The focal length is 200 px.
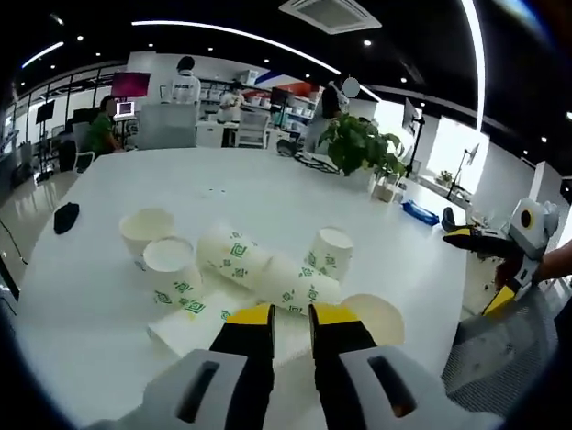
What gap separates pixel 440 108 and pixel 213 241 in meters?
6.349

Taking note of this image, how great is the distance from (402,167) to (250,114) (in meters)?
2.610

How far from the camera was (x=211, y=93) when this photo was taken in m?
4.016

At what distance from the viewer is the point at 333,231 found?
0.265 metres

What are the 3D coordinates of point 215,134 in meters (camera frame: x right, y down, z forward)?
(-1.037, -1.167, 2.537)

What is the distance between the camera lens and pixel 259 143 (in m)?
2.991

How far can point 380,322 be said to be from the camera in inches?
5.53

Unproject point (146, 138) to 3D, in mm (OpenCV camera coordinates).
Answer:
(-1030, -557, 1076)

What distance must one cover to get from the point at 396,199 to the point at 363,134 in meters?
0.331

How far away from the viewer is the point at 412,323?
220 millimetres

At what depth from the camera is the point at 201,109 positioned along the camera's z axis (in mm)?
4018

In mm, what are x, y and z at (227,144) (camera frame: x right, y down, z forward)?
(-955, -1132, 2905)

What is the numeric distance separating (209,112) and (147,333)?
5249mm

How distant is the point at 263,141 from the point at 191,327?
125.09 inches

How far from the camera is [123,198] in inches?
14.03

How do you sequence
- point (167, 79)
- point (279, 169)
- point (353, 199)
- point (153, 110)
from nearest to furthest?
point (353, 199) → point (279, 169) → point (153, 110) → point (167, 79)

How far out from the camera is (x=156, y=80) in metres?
2.923

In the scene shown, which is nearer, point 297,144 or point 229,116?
point 297,144

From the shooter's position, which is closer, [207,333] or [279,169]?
[207,333]

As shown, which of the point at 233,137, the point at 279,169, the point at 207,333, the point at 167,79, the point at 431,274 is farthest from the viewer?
the point at 167,79

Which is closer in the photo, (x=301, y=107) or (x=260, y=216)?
(x=260, y=216)

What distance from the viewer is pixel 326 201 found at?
59.2 cm

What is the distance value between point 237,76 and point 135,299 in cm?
587.0
